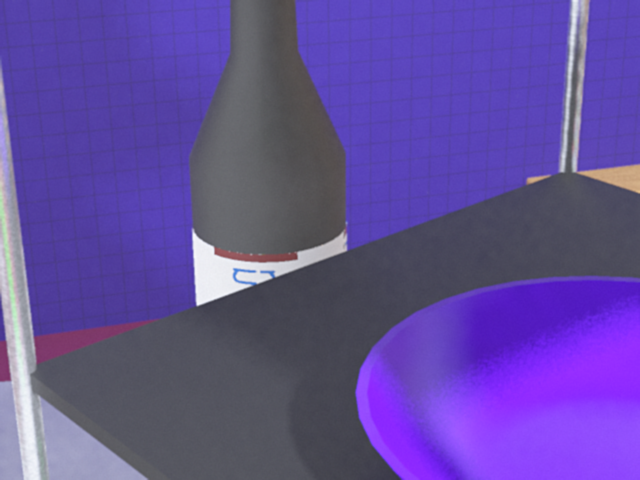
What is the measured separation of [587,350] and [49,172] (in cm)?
243.3

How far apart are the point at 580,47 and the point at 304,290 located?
186mm

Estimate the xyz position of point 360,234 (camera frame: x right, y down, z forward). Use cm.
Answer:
(9.8, -1.3, 301.1)

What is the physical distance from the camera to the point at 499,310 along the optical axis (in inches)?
15.88

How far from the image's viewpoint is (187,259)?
290.6cm

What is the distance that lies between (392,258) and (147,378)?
128 mm

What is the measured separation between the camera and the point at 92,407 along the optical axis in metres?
0.396

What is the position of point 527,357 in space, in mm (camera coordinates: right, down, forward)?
(66, 38, 398)

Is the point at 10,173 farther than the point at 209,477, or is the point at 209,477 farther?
the point at 10,173

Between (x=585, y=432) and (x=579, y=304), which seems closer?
(x=585, y=432)

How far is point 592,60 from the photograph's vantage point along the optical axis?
3.011 meters

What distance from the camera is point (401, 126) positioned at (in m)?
2.933

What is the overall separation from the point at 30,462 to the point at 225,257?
0.182 meters

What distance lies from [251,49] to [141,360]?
0.194 meters

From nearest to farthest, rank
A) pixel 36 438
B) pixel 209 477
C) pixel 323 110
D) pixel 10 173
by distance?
pixel 209 477 < pixel 10 173 < pixel 36 438 < pixel 323 110

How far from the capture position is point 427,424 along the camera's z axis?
362 millimetres

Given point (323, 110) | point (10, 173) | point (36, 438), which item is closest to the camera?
point (10, 173)

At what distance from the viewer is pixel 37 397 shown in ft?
1.385

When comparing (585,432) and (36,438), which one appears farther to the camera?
(36,438)

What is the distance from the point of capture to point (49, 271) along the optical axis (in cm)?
281.9

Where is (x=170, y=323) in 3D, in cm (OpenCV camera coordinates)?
(-5.4, 3.0, 44.9)

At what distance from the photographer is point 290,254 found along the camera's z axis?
584 millimetres

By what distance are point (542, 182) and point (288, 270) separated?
0.125 meters
